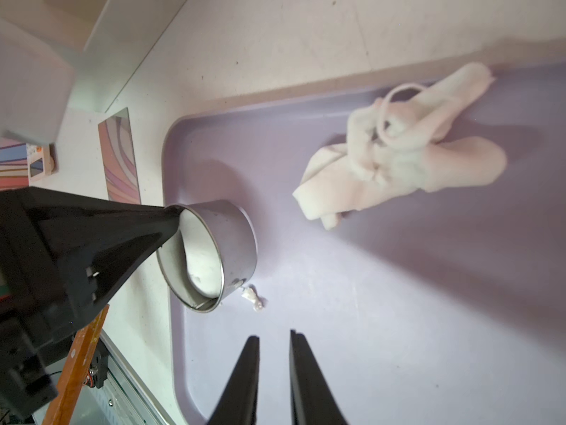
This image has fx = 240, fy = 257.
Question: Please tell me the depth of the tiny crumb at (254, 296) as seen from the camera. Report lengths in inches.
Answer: about 7.0 in

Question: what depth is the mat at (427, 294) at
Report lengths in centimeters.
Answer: about 12.0 cm

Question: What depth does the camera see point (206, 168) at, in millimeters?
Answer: about 191 mm

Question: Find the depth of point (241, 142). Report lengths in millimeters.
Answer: about 168 mm

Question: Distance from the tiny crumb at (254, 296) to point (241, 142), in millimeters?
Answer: about 105 mm

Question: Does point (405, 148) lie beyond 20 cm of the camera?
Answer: nope

